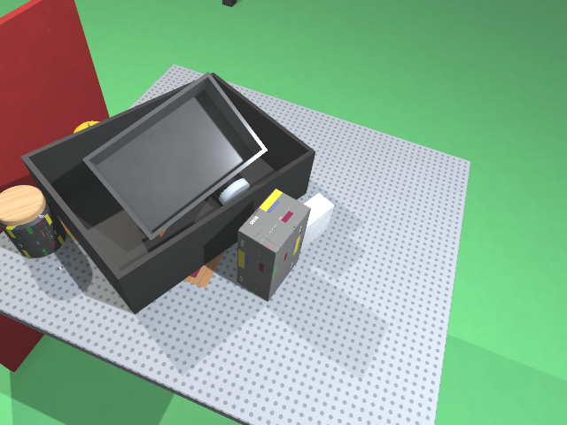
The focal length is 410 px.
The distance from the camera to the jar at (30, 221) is 63 cm.
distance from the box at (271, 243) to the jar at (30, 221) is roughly 38 cm
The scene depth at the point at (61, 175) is 75 cm.
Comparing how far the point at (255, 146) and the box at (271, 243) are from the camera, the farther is the point at (255, 146).
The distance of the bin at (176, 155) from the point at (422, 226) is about 50 cm.
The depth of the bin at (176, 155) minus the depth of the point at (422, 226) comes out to -11 cm.
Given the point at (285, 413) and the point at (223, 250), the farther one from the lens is the point at (223, 250).
